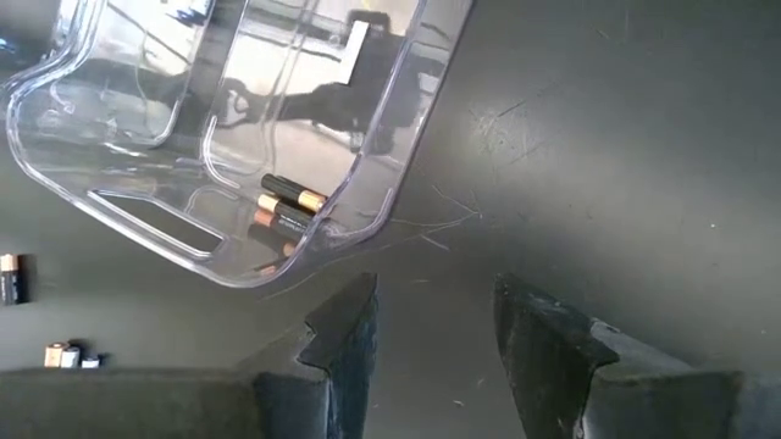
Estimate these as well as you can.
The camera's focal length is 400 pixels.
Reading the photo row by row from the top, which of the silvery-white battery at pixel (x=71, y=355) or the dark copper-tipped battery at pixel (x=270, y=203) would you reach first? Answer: The dark copper-tipped battery.
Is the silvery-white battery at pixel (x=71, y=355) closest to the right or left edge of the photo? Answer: Left.
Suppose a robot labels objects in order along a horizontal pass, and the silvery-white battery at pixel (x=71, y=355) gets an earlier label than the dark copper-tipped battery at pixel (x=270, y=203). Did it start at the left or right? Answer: Left.
